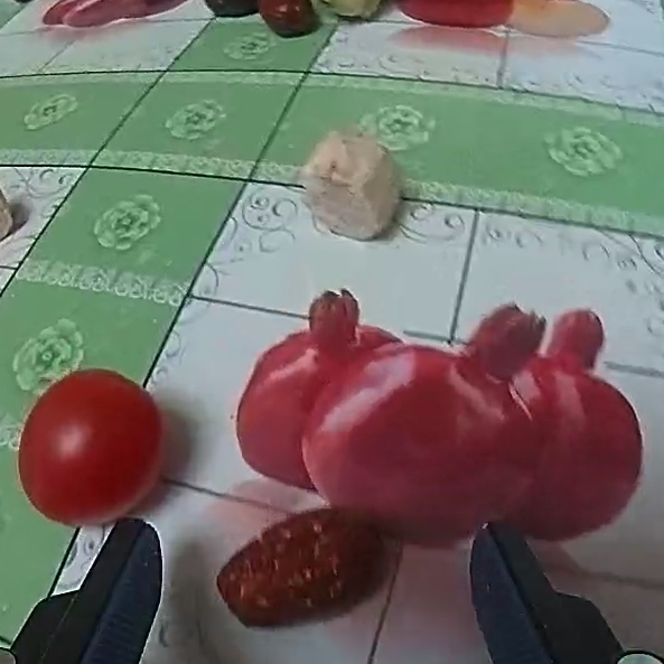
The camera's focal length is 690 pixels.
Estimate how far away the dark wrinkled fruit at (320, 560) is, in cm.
12.5
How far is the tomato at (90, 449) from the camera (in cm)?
13.5
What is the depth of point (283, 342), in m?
0.162
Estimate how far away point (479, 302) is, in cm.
16.1
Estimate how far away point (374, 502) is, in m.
0.135
